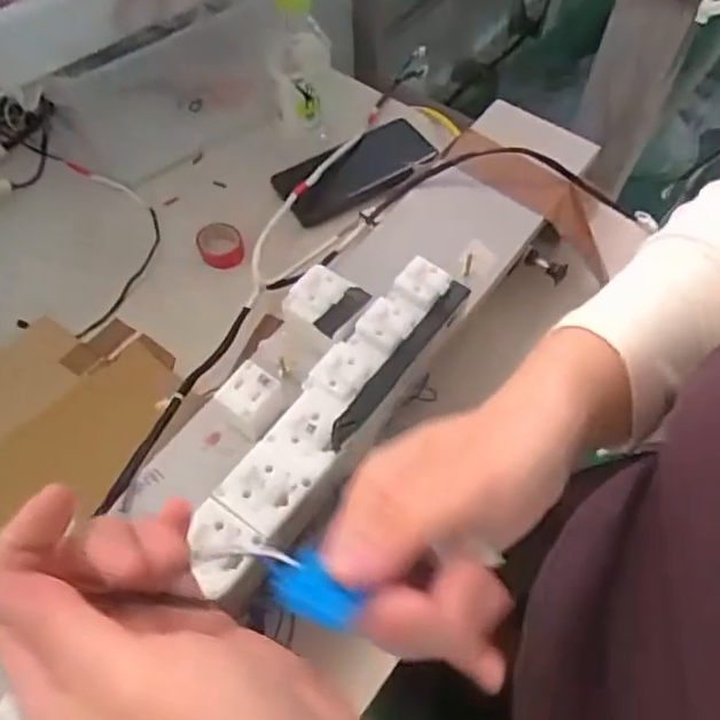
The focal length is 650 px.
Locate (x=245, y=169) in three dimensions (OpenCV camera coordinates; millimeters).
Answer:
(-124, -207, 709)

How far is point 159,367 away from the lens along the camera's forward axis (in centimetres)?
57.2

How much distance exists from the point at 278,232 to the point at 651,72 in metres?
0.77

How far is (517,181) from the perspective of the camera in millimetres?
579

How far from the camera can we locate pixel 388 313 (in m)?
0.45

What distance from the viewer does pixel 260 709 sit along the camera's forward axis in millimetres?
180

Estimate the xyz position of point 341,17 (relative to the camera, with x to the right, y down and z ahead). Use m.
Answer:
(-0.036, -0.659, 1.261)

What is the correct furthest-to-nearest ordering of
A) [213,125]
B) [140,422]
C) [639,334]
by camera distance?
[213,125]
[140,422]
[639,334]

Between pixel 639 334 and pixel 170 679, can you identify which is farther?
pixel 639 334

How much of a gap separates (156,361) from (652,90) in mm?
975

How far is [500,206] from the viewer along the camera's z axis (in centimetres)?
57.9

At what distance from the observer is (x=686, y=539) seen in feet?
0.85

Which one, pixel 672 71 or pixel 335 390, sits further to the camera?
pixel 672 71

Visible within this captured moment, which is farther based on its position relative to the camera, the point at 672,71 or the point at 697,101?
the point at 697,101

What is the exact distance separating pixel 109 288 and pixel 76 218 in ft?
0.27

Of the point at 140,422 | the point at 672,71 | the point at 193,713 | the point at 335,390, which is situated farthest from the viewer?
the point at 672,71

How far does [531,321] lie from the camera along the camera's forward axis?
599mm

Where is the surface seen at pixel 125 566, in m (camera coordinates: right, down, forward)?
(-0.074, 0.065, 0.207)

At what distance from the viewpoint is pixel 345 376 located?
0.44 meters

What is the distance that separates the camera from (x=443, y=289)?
0.46 meters

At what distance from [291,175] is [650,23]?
63.5 cm

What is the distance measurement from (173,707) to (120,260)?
0.57 metres

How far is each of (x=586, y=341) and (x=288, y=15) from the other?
0.52 meters
